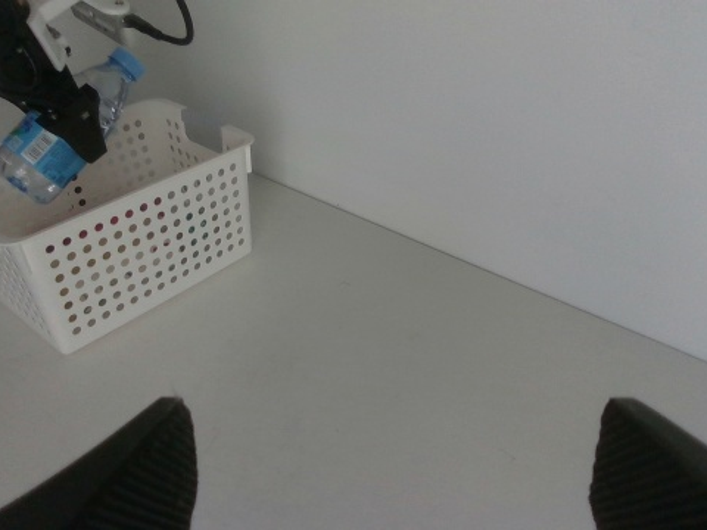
Camera-wise, point column 631, row 427 or the dustbin near column 112, row 234, which is closer?
a: the dustbin near column 112, row 234 b: point column 631, row 427
b
At what distance from the camera does point column 616, row 150 appear?
a: 58.0cm b: 123.6cm
a
In this image, is point column 454, row 248 over 100cm away from the camera?
a: Yes b: No
b
How far from the camera would you say point column 586, row 274 is?
a: 66.4cm b: 98.3cm c: 145.5cm
a
Can you tell me which is farther away, point column 330, row 358 or point column 519, row 501?
a: point column 519, row 501 b: point column 330, row 358
b
How far back from the lens is point column 466, row 25?
a: 104.5cm b: 178.5cm c: 61.1cm d: 304.9cm
c
